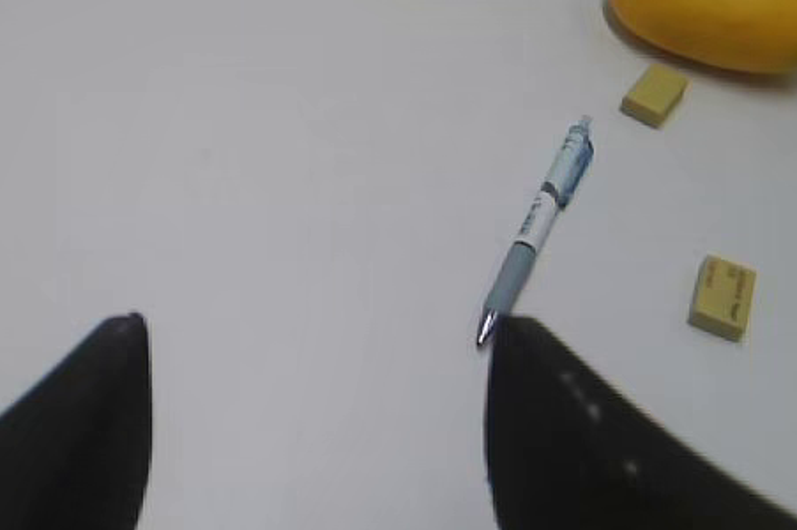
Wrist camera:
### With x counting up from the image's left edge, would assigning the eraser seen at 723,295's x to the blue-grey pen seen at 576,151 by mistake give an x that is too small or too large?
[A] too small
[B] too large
[B]

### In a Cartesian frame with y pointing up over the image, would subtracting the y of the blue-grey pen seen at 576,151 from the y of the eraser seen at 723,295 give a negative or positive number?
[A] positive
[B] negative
[B]

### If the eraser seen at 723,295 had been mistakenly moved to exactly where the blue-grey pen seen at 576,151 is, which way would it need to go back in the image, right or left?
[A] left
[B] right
[B]

